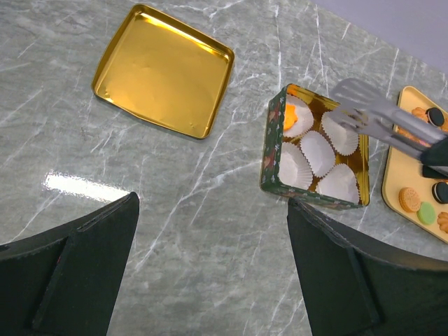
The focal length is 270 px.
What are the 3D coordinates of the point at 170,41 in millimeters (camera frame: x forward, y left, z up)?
(434, 84, 204)

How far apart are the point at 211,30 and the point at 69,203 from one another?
0.36 metres

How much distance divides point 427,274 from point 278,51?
530mm

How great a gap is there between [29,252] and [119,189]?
0.29 meters

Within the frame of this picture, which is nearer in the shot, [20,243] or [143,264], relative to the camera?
[20,243]

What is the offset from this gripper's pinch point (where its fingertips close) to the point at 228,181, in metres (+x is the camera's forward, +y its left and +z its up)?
(0.263, -0.014, 0.001)

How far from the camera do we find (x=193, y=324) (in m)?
0.35

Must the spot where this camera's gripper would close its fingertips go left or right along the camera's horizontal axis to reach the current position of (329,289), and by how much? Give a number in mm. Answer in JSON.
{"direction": "right", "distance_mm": 42}

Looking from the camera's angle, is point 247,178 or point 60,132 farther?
point 247,178

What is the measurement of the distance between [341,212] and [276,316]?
204 millimetres

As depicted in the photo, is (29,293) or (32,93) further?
(32,93)

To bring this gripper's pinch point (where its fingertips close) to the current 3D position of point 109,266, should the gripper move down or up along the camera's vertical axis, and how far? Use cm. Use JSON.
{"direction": "down", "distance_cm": 2.3}

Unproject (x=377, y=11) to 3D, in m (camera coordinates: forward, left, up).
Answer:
(0.587, -0.336, 0.345)

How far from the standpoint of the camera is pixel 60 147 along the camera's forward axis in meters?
0.34

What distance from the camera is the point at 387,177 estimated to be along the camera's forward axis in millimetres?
524

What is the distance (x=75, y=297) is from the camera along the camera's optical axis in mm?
87

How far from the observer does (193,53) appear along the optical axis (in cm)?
44.4

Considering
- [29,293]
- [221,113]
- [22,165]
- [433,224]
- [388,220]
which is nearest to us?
[29,293]

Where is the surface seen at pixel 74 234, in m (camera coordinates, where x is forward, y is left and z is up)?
(0.090, 0.049, -0.021)

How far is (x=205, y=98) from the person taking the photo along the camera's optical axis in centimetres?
43.1

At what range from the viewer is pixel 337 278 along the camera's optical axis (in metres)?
0.09

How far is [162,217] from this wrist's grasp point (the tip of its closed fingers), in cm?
23.3

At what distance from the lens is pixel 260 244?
0.41 m

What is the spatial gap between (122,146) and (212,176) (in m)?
0.13

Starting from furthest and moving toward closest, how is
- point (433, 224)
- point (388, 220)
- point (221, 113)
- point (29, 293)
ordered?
point (433, 224), point (388, 220), point (221, 113), point (29, 293)

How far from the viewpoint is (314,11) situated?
22.87 inches
